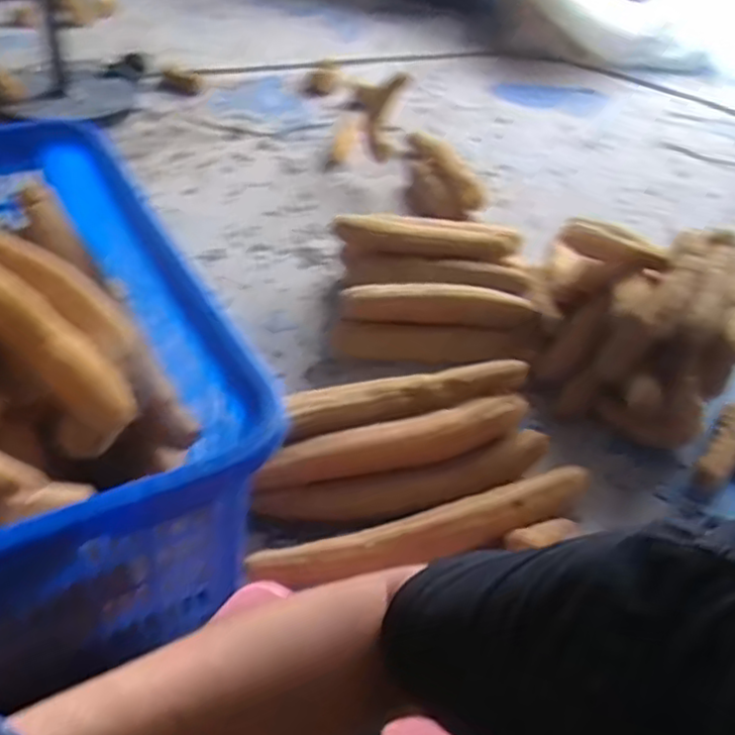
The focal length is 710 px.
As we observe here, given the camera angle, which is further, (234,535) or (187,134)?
(187,134)

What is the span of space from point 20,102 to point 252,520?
1755 mm

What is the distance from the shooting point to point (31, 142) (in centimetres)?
115.9

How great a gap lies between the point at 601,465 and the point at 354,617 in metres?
0.972

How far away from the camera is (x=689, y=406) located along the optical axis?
127.7cm

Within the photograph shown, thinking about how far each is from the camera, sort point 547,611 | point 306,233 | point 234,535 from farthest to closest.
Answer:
1. point 306,233
2. point 234,535
3. point 547,611

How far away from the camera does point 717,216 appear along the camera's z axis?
88.73 inches

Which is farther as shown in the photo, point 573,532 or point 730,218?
point 730,218

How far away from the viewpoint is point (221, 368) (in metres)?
0.810

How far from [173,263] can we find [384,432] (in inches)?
16.41

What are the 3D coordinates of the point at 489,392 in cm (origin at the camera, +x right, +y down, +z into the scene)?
(21.0, 4.3, 122.0)

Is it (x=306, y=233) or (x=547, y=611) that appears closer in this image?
(x=547, y=611)

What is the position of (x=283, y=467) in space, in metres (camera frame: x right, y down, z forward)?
(-0.129, 0.153, 1.079)

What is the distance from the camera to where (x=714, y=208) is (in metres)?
2.270

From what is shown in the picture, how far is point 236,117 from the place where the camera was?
2350 mm

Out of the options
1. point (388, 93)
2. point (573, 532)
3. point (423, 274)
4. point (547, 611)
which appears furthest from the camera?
point (388, 93)

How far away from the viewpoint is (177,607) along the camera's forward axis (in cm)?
86.1

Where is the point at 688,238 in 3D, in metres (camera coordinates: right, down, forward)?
(0.650, -0.261, 1.433)

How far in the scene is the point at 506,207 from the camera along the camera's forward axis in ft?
6.857

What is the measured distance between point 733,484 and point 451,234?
739mm

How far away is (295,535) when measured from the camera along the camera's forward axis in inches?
43.21

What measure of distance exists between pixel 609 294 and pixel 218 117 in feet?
4.976

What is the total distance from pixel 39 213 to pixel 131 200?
145 millimetres
